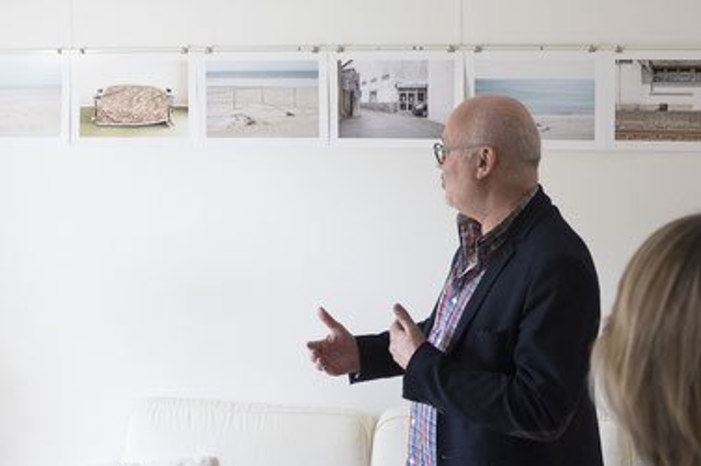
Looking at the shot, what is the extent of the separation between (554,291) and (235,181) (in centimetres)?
153

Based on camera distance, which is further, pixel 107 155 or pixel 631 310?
pixel 107 155

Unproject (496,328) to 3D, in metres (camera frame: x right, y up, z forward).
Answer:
(0.30, -0.19, 1.88)

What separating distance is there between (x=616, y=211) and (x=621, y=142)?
224 millimetres

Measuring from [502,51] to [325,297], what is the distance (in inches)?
39.6

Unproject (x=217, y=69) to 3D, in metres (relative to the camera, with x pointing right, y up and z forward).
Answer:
(-0.45, 0.55, 3.05)

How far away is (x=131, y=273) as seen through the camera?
10.3 ft

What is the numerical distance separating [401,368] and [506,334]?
29 cm

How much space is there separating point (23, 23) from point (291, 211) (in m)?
1.16

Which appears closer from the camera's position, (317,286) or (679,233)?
(679,233)

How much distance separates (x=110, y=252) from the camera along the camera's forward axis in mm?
3132

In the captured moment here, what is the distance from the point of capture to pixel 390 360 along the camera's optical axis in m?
2.21

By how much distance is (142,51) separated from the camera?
3073mm

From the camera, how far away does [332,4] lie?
9.91ft

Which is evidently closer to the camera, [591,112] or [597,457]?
[597,457]

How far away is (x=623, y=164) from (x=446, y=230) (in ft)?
1.99

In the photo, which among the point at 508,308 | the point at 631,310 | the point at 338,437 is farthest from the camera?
the point at 338,437

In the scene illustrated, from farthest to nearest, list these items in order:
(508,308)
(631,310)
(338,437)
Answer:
(338,437), (508,308), (631,310)

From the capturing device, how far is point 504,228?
199 cm

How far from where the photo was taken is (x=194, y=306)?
3122mm

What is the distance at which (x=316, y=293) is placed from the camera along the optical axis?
309cm

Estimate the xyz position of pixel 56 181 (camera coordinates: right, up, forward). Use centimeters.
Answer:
(-103, 18, 313)

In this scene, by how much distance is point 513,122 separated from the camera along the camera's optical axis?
2.03 m
